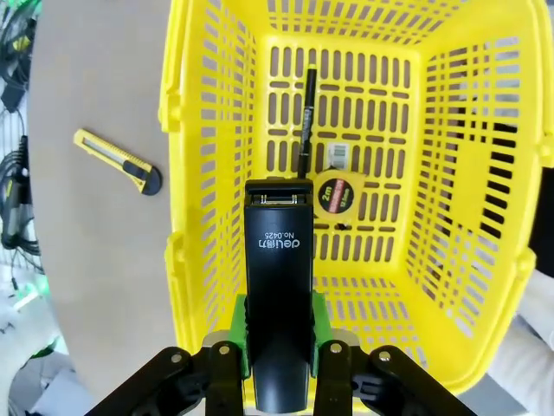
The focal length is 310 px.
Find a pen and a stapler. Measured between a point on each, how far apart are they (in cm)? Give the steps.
Pen: pixel (307, 121), depth ≈ 32.7 cm
Stapler: pixel (277, 287), depth ≈ 11.4 cm
Offset in the image plane ≈ 13.1 cm
Depth offset = 32.7 - 11.4 = 21.3 cm
Straight-line distance = √(offset in the image plane² + depth offset²) = √(13.1² + 21.3²) = 25.0 cm
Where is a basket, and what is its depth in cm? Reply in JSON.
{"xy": [450, 173], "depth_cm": 28.1}
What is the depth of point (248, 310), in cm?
12.4
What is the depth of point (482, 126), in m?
0.222
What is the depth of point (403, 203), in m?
0.359
